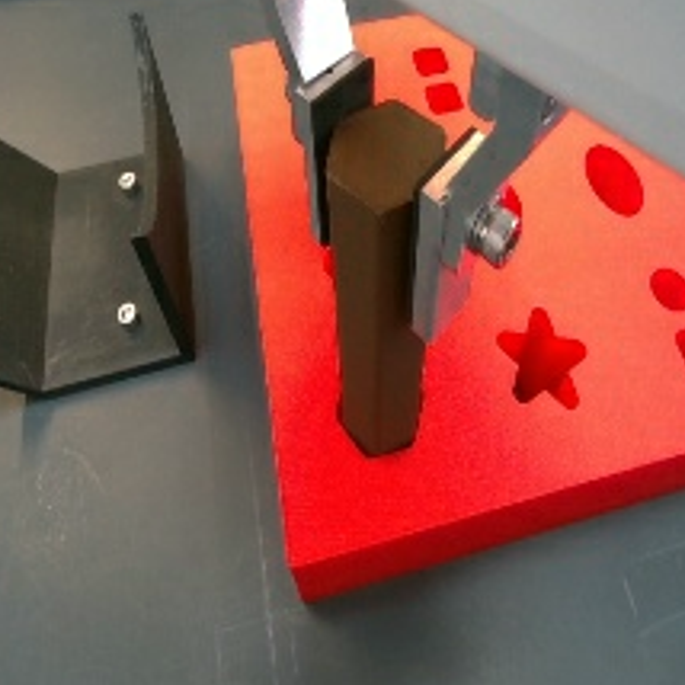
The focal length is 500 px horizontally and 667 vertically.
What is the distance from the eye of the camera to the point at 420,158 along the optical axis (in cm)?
12.8

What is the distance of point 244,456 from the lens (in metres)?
0.25

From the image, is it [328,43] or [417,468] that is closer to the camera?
[328,43]

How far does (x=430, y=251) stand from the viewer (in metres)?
0.12

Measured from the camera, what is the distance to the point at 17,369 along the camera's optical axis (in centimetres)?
25.1

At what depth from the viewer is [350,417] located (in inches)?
7.46

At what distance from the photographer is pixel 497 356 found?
207mm

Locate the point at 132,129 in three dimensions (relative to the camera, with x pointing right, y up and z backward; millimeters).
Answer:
(-141, 107, -342)

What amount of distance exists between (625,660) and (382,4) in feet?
1.19

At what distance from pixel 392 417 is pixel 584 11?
0.13 m

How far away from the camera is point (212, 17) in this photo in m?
0.39

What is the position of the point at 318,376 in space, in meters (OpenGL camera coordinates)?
(-0.010, -0.010, -0.205)

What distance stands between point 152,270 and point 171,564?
99 mm

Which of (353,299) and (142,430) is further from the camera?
(142,430)

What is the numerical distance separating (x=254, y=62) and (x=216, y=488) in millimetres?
179

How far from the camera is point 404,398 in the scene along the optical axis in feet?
0.58

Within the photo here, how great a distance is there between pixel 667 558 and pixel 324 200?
0.20 m

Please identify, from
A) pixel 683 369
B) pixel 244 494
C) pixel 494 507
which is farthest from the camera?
pixel 244 494

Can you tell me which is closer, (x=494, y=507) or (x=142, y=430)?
(x=494, y=507)

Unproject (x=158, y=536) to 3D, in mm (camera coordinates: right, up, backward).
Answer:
(-85, -67, -231)

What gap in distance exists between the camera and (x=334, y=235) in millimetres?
138

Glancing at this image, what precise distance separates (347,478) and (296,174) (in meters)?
0.12

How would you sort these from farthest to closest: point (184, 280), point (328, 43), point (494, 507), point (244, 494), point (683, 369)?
1. point (184, 280)
2. point (244, 494)
3. point (683, 369)
4. point (494, 507)
5. point (328, 43)
